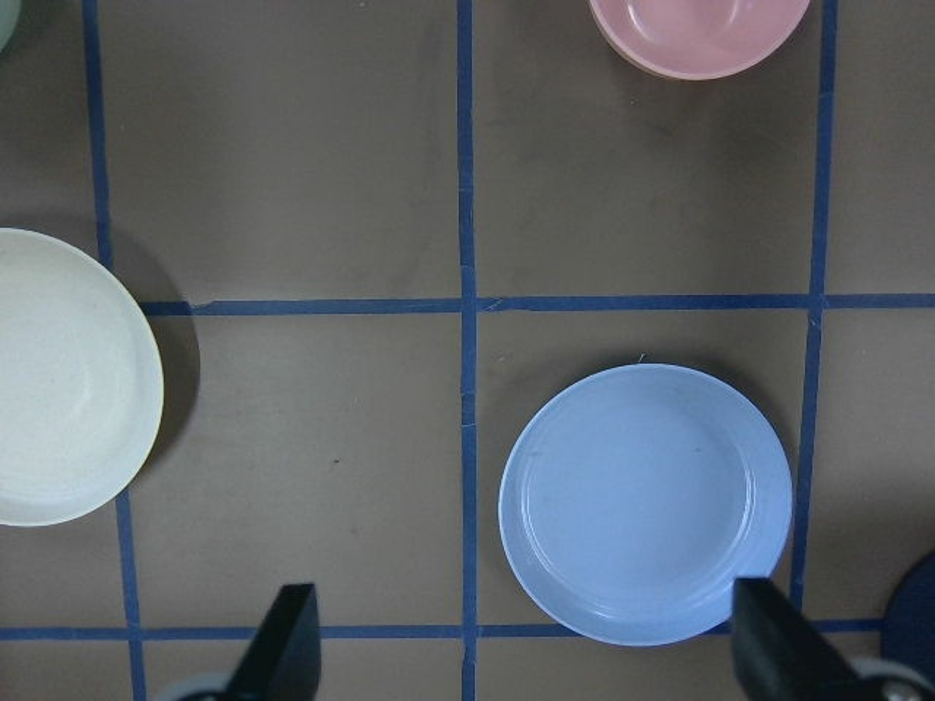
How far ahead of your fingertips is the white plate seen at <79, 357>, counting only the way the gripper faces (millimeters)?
It's 297 mm.
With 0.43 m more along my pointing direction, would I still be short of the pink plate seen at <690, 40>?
no
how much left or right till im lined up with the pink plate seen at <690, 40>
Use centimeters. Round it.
Approximately 13 cm to the right.
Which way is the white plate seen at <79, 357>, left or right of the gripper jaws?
Should be left.
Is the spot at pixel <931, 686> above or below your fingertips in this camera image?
The spot at pixel <931, 686> appears below the fingertips in the camera image.
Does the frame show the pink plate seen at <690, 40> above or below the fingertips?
In the frame, the pink plate seen at <690, 40> is above the fingertips.
